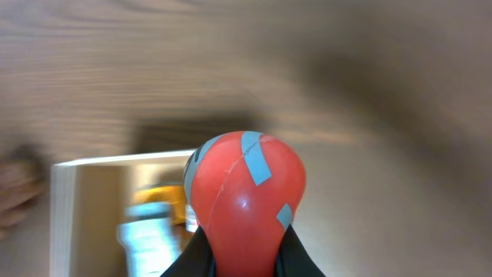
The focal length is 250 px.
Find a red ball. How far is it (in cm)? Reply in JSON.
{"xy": [244, 172], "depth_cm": 7.4}
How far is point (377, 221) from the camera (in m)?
0.30
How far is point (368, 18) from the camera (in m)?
0.33
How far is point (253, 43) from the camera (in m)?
0.35
